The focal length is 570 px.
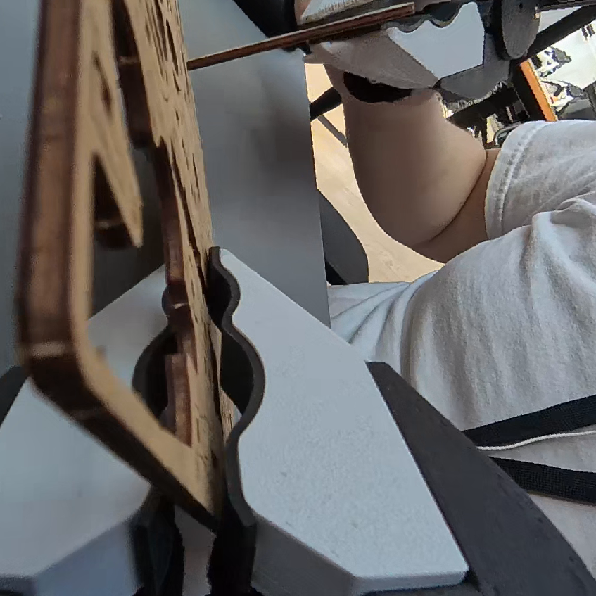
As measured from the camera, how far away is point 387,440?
0.08m

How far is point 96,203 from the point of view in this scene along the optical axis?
45 mm

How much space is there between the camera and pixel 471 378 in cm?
33.5

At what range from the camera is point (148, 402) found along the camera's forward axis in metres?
0.09

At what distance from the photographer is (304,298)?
0.30 metres

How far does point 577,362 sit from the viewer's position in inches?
12.50

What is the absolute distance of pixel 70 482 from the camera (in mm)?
71

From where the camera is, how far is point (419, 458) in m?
0.08
